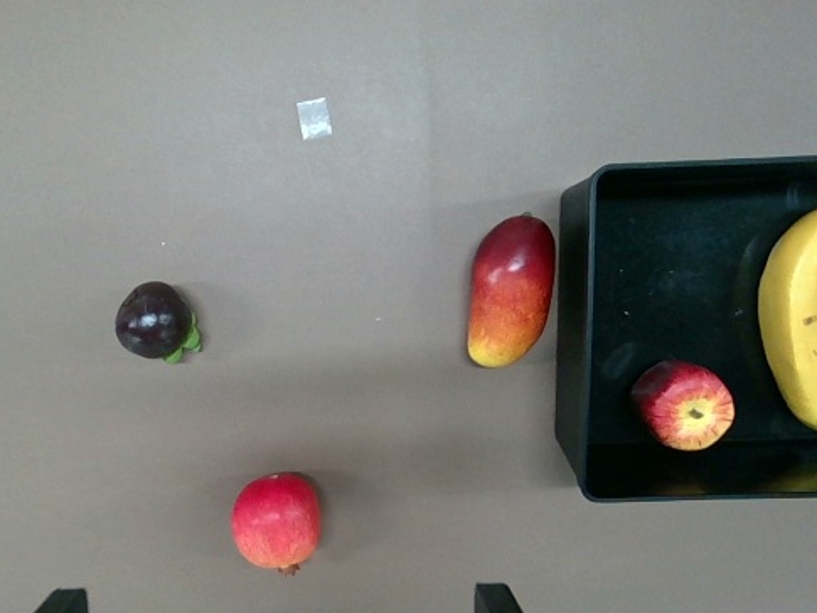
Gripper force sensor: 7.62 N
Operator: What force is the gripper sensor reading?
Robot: 7.62 N
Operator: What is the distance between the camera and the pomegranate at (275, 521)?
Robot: Roughly 52.6 cm from the viewpoint.
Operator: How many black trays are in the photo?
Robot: There is one black tray.
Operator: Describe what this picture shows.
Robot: Seen from above, a dark purple fruit with green leaves, a pomegranate and a mango lie on a grey-brown surface beside a black tray holding a red apple and a yellow fruit that is partly out of view.
